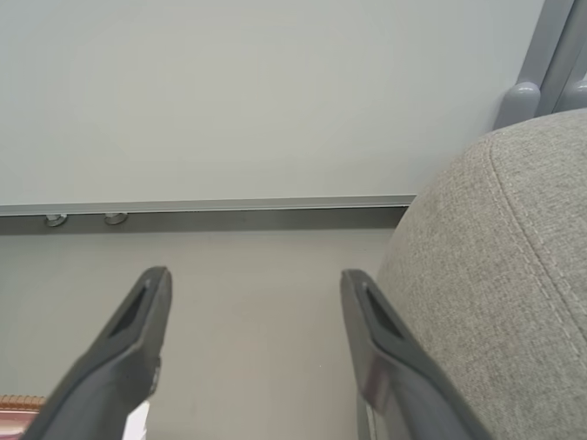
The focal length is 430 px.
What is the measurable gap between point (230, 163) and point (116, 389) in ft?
1.669

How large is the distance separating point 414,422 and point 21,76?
56.7 cm

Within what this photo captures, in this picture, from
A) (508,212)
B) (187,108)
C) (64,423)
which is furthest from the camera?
(187,108)

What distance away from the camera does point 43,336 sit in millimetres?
523

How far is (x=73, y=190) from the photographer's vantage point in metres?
0.587

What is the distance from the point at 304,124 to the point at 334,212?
0.206 m

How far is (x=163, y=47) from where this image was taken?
1.524 ft

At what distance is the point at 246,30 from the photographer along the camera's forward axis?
0.460m

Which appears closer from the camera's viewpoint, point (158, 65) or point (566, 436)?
point (566, 436)

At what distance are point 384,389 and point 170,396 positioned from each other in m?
0.453

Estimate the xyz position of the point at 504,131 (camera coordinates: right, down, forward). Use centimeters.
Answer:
(12.8, -5.3, 27.8)

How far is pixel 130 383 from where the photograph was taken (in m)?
0.079

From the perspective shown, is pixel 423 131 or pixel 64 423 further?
pixel 423 131

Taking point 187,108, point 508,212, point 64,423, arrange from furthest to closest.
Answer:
point 187,108
point 508,212
point 64,423

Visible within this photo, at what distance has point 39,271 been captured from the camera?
1.995 feet

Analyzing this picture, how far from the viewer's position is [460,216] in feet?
0.800

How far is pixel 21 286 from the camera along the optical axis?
0.586m

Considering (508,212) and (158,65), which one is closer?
(508,212)

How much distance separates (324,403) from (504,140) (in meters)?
0.333

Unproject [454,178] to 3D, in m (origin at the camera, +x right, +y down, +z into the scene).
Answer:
(0.096, -0.024, 0.271)

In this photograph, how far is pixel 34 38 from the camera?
1.467 feet

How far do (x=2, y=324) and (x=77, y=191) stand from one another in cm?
21.4

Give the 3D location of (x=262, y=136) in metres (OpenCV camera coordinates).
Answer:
(-0.040, -0.105, 0.544)
